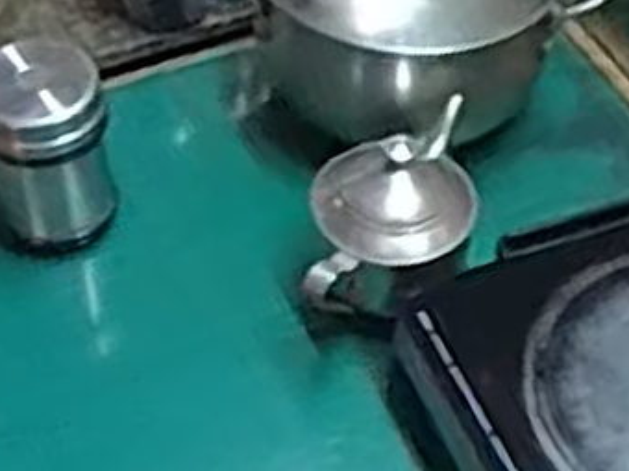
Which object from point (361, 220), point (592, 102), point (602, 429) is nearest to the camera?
point (602, 429)

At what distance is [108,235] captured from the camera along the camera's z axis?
1.005 m

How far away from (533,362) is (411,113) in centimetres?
24.5

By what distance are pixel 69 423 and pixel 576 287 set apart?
1.136ft

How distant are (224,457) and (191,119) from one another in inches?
16.75

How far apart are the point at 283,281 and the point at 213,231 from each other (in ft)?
0.271

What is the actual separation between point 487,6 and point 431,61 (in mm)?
156

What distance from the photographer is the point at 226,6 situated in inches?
47.80

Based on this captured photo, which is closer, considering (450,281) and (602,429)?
(602,429)

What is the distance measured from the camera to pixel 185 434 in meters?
0.912

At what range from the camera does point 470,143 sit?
3.498 ft

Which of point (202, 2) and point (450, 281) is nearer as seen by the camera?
point (450, 281)

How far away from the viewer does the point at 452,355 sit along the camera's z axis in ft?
2.836

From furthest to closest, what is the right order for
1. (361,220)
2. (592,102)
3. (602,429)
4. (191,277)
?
(592,102) → (191,277) → (361,220) → (602,429)

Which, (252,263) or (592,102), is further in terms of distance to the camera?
(592,102)

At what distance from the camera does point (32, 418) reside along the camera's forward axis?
93.0cm

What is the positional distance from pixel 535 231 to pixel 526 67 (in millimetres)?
118

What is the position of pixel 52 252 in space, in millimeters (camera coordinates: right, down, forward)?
(-186, 12, 996)

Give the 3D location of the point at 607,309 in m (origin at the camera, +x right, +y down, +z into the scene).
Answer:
(0.186, 0.047, 0.875)

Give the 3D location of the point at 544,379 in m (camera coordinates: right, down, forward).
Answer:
(0.139, 0.087, 0.833)

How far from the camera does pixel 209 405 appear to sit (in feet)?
3.032

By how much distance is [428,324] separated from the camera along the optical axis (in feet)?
2.854

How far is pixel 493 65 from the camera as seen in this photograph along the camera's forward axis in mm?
972
